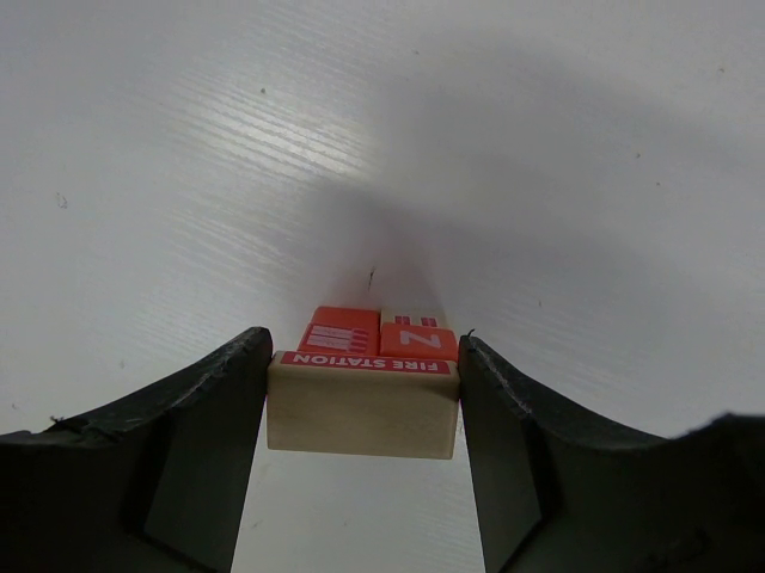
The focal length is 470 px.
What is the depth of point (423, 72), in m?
0.192
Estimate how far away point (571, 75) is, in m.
0.192
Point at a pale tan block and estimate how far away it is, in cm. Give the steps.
Pixel: (415, 315)
Opposite edges: (380, 315), (446, 320)
Apparent span = sqrt((446 - 380)^2 + (320 - 315)^2) = 66 px
Real span: about 3.2 cm
Depth = focal length * real span / apparent span = 470 * 3.2 / 66 = 22.8 cm
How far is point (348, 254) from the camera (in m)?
0.215
